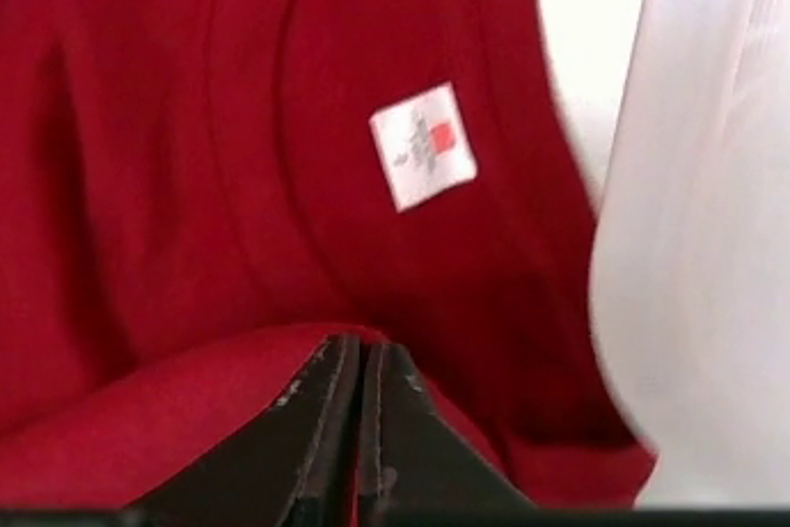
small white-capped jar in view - no
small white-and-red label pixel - (x=424, y=145)
